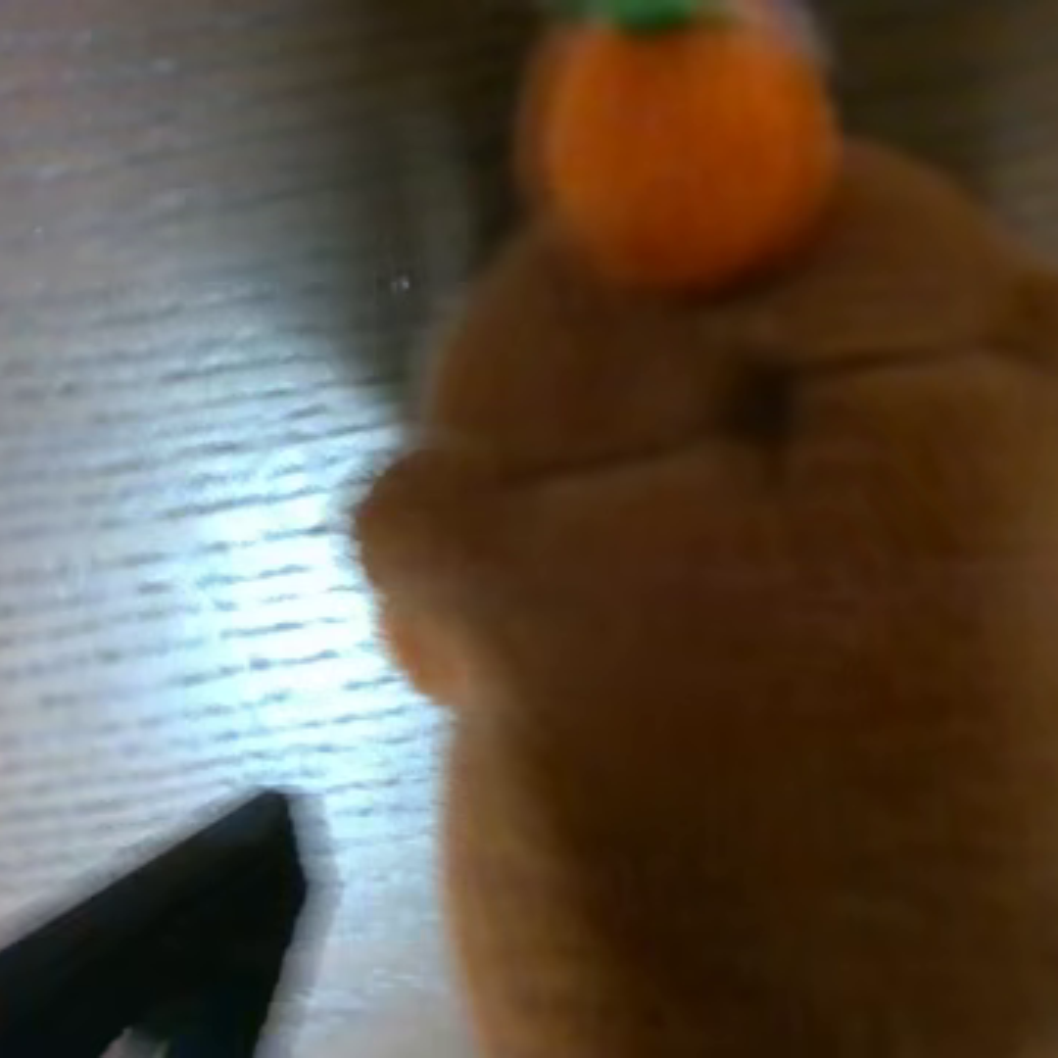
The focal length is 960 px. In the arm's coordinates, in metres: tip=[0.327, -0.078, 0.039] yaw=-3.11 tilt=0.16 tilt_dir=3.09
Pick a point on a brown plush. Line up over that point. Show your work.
Brown plush: at (730, 527)
Spot straight below the gripper: (591, 603)
Gap right in the image ≈ 0.007 m
Gap up in the image ≈ 0.038 m
Image right, in the arm's axes = (cos(yaw), sin(yaw)) = (cos(-3.11), sin(-3.11)) = (-1.000, -0.032)
Image up, in the arm's axes = (-sin(yaw), cos(yaw)) = (0.032, -1.000)
Move = gap right × image right + gap up × image up = 0.007 × (-1.000, -0.032) + 0.038 × (0.032, -1.000) = (-0.006, -0.038) m
New position = tip + move = (0.327, -0.078) + (-0.006, -0.038) = (0.321, -0.116) m
Length of the move = √((-0.006)² + (-0.038)²) = 0.038 m
Lined up already (within 0.02 m)? 0.038 ≥ 0.02, so no
